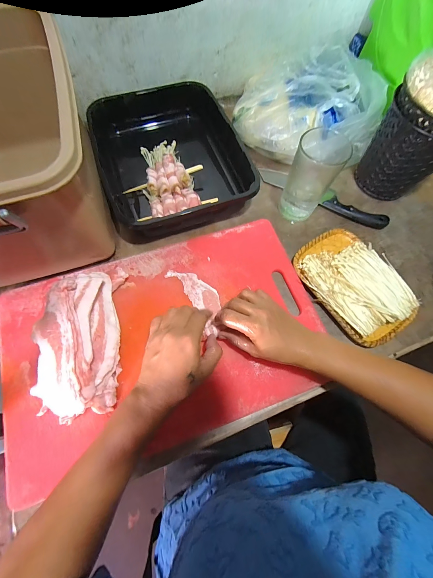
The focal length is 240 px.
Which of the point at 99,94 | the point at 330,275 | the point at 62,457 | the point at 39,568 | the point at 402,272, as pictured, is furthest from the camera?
the point at 99,94

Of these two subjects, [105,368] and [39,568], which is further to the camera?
[105,368]

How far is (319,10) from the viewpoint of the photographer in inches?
18.07

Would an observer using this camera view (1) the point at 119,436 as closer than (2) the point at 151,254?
Yes

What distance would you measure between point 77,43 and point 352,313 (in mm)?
601

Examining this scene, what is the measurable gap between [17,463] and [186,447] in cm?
19.6

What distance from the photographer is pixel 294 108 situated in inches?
16.91

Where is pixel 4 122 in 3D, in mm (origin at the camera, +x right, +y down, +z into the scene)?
(-389, -306, 447)

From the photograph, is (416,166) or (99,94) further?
(99,94)

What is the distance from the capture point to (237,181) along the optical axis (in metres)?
0.449

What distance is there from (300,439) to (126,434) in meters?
0.412

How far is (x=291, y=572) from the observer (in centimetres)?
17.2

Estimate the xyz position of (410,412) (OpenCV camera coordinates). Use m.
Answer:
(0.208, 0.132, 0.260)

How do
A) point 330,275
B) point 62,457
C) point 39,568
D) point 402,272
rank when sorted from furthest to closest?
point 402,272, point 330,275, point 62,457, point 39,568

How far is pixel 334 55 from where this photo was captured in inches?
16.01

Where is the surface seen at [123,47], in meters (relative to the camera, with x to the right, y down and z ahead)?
(-0.158, -0.410, 0.413)

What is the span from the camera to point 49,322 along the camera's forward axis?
28.3 centimetres

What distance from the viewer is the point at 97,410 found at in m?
0.303

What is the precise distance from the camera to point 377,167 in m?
0.415

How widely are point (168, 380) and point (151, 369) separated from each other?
24 mm

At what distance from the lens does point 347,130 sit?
0.424 meters

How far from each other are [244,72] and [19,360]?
670mm

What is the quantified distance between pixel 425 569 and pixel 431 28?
65.6 cm
